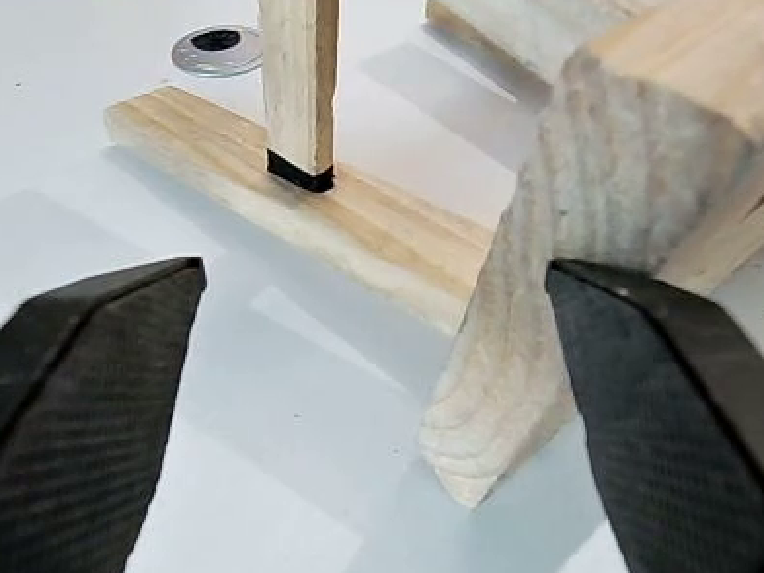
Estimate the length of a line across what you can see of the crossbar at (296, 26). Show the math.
Physical span ≈ 2.6 cm
Edge pixels: (260, 29), (338, 23)
Span in the image = √((338 − 260)² + (29 − 23)²) = 78 px
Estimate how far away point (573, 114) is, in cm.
8.5
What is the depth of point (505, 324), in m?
0.12
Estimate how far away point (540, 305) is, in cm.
10.8
